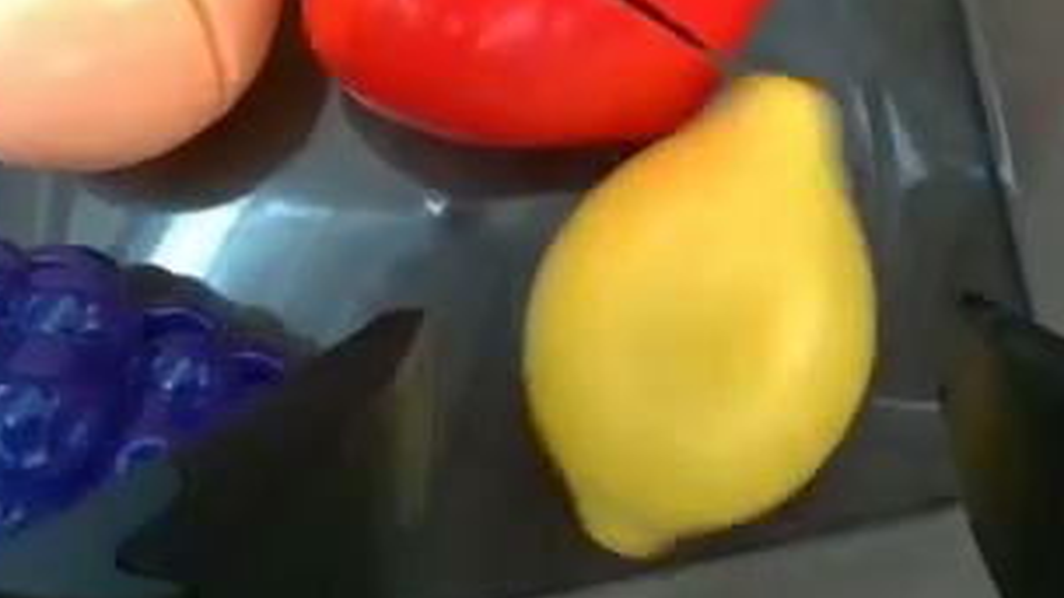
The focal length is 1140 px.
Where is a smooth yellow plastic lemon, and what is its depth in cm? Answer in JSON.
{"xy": [698, 319], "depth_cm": 13.0}
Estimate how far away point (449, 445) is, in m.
0.169
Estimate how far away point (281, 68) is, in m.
0.174
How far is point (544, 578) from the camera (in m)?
0.167
